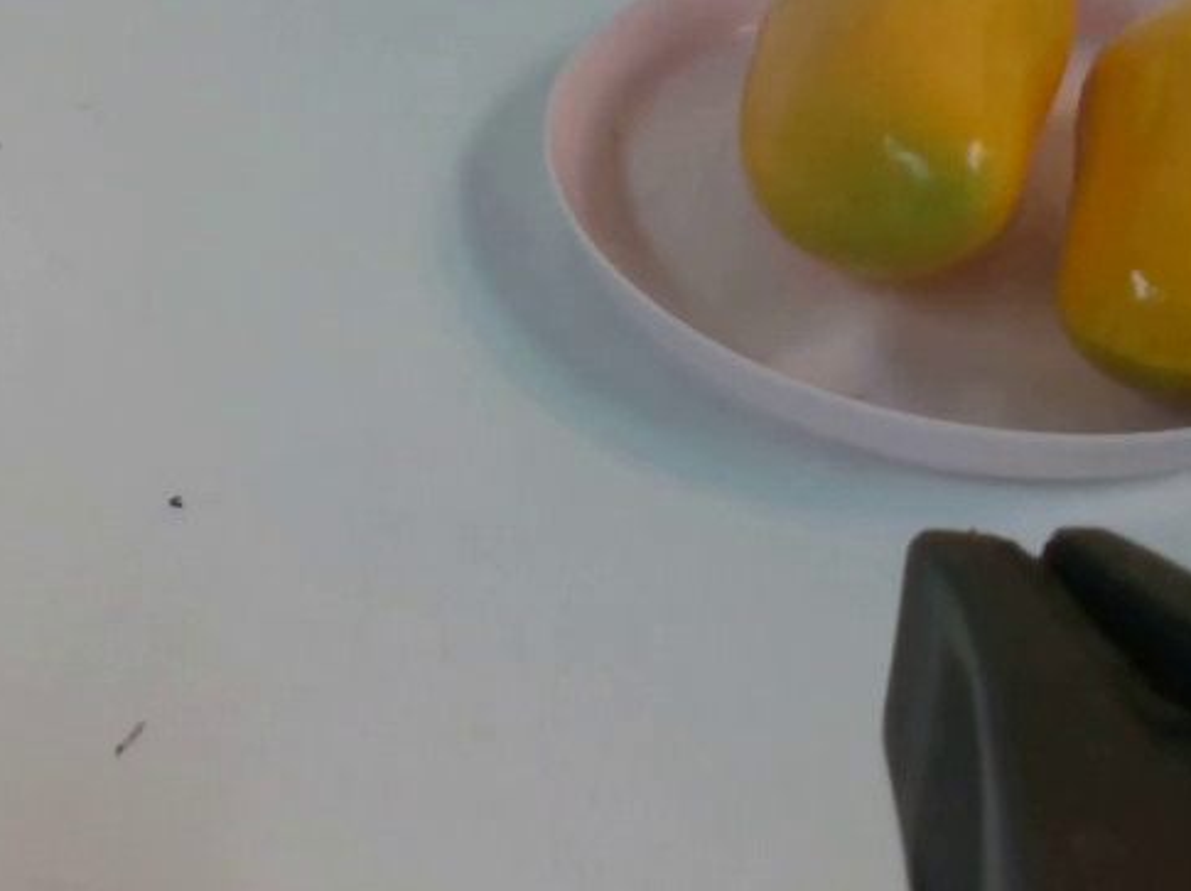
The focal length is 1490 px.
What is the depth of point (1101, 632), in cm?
9.3
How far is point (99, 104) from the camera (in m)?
0.391
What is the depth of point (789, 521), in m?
0.281
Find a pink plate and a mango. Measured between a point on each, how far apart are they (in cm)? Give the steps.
Pink plate: at (956, 371), depth ≈ 30.6 cm
Mango: at (917, 25), depth ≈ 28.9 cm
Difference across the image ≈ 6.9 cm
Depth difference = 30.6 - 28.9 = 1.7 cm
Total distance = √(difference across the image² + depth difference²) = √(6.9² + 1.7²) = 7.1 cm
